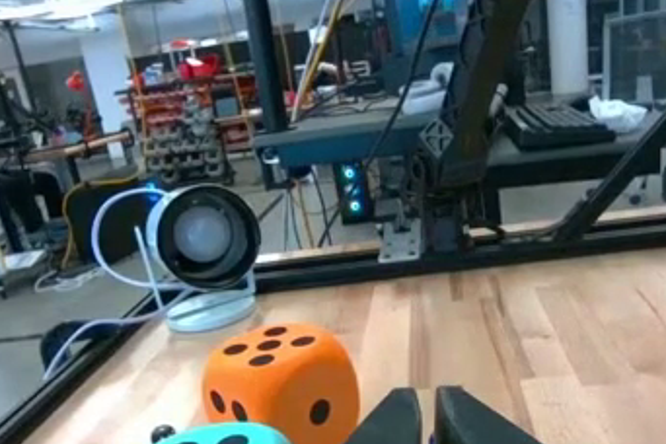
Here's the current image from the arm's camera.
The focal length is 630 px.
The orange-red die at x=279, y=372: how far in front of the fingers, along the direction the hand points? The orange-red die at x=279, y=372 is 25.2cm ahead.
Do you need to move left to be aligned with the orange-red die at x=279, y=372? yes
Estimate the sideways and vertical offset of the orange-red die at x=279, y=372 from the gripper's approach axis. Move the gripper 6.6cm to the left and 11.9cm down.
